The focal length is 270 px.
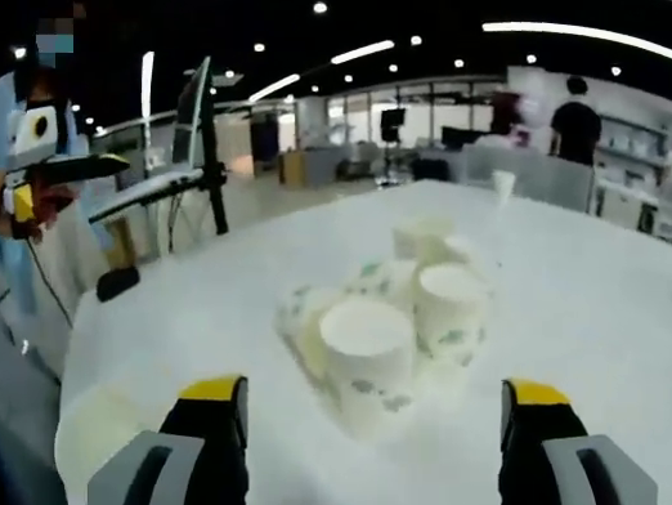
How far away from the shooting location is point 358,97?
5471 mm

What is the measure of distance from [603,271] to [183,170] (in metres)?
0.847

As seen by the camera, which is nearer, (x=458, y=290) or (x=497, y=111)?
(x=458, y=290)

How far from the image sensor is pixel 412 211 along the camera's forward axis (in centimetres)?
63.0

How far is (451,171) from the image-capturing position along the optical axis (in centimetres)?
382.2

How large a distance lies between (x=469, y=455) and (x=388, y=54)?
19.152ft

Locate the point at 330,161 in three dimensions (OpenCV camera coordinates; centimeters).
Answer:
(-14.6, -183.9, 532.8)

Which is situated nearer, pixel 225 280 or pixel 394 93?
pixel 225 280

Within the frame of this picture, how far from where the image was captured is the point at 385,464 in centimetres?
13.2

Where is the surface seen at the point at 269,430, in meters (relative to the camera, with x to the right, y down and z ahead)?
(-0.052, 0.127, 0.163)

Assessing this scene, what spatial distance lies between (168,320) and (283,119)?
21.036ft

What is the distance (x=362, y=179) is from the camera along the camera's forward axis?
5.598 m

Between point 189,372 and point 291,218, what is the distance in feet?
1.563

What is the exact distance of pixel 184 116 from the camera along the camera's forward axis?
53.0 centimetres

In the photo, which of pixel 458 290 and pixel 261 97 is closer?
pixel 458 290

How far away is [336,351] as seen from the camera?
13.3cm

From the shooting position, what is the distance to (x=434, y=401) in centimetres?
17.3

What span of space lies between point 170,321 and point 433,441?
0.318 meters

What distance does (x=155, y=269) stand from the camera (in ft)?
1.460

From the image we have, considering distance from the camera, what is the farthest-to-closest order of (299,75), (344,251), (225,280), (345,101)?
(345,101)
(299,75)
(344,251)
(225,280)

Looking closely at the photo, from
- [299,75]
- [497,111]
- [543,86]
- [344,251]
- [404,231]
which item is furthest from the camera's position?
[299,75]

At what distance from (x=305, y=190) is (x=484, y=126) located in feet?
12.389

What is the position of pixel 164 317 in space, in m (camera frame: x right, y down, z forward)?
(-0.231, 0.082, 0.302)
